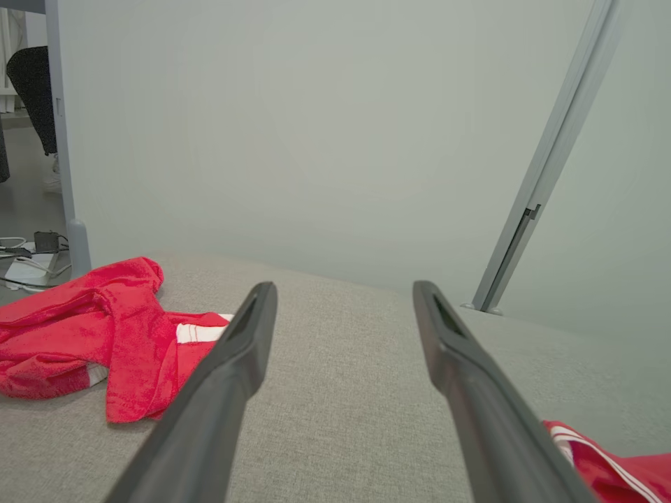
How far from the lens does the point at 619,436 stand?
301mm

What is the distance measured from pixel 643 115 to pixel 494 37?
13.18 inches

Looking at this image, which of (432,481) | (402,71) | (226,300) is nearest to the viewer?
(432,481)

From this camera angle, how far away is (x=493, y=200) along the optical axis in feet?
2.34

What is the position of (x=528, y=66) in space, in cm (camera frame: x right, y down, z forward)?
(35.6, -34.5, 61.9)

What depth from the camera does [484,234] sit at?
2.429 feet

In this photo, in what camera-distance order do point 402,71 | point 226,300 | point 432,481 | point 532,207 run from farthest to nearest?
point 532,207 > point 402,71 > point 226,300 > point 432,481

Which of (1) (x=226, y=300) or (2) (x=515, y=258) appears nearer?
(1) (x=226, y=300)

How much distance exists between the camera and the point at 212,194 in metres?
0.77

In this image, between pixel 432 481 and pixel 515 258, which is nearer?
pixel 432 481

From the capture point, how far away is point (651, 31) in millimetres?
575

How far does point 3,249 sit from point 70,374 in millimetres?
1193

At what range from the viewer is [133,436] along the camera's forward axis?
0.23m

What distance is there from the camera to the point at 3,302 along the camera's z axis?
36.08 inches

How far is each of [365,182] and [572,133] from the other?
16.69 inches

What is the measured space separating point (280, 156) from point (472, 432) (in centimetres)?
71.5

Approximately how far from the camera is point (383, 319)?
425mm

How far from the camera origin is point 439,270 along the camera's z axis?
30.78 inches

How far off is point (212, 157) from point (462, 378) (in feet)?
2.50

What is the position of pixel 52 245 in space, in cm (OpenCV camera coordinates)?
(-93.7, -2.0, 114.9)

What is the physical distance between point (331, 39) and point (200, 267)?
1.560ft

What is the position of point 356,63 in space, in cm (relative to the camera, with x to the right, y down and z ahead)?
(3.9, -35.1, 64.8)
